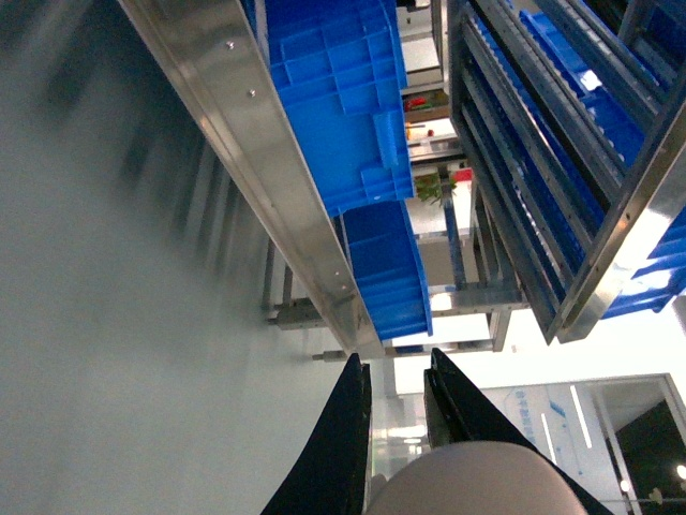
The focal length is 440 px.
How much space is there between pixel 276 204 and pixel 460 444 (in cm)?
60.4

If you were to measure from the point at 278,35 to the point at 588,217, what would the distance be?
0.667 meters

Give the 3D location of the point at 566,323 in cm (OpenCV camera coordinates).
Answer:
(54.8, 14.3, 109.7)

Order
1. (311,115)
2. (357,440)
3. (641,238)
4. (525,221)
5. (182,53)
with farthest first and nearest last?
(525,221)
(641,238)
(311,115)
(182,53)
(357,440)

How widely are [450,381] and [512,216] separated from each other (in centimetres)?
116.6

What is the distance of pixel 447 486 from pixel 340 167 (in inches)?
24.48

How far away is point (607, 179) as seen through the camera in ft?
2.316

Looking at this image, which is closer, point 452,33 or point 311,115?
point 311,115

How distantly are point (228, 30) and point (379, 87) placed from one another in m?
0.212

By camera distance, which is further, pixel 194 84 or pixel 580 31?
pixel 580 31

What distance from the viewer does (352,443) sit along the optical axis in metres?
0.068

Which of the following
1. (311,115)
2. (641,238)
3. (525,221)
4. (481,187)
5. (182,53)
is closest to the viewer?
(182,53)

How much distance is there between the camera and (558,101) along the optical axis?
83.6 centimetres

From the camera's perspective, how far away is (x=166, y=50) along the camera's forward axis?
0.436 metres

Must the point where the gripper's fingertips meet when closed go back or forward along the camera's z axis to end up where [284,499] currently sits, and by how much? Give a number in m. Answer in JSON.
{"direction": "back", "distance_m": 0.040}

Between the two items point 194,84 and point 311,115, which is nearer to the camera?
point 194,84

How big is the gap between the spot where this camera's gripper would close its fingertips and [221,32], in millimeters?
438

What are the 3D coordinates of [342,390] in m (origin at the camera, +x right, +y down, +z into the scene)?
(-0.002, 0.023, 0.082)

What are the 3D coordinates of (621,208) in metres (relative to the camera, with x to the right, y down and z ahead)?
(0.445, -0.099, 0.708)

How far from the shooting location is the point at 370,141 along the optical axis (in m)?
0.631

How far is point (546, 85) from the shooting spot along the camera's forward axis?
87.1 centimetres

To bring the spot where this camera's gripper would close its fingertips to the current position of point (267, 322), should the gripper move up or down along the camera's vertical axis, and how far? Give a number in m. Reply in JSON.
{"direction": "down", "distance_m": 0.165}

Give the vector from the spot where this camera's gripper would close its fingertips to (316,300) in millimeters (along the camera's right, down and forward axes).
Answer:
(-89, 51, 854)

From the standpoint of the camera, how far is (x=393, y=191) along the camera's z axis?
0.730 metres

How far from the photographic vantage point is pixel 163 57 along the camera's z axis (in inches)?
17.05

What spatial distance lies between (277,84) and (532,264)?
90.9cm

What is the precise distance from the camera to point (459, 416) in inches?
2.95
